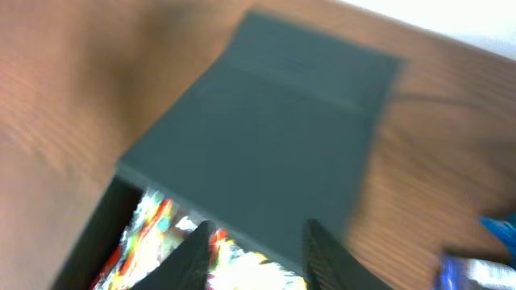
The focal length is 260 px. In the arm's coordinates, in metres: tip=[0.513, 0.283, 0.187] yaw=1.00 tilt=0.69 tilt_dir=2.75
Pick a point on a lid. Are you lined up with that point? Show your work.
Lid: at (251, 152)
Where the gripper would land if it went straight down: (277, 223)
Gap right in the picture ≈ -0.025 m
Gap up in the picture ≈ 0.063 m
Picture right, in the arm's axes = (cos(yaw), sin(yaw)) = (cos(1.00), sin(1.00)) = (0.540, 0.841)
Picture up, in the arm's axes = (-sin(yaw), cos(yaw)) = (-0.841, 0.540)
Move = gap right * picture right + gap up * picture up = -0.025 * (0.540, 0.841) + 0.063 * (-0.841, 0.540) = (-0.066, 0.013) m
Goal = tip + move = (0.513, 0.283) + (-0.066, 0.013) = (0.447, 0.296) m
Distance to move = sqrt((-0.066)^2 + 0.013^2) = 0.067 m
Lined up (within 0.02 m)? 0.067 >= 0.02, so no
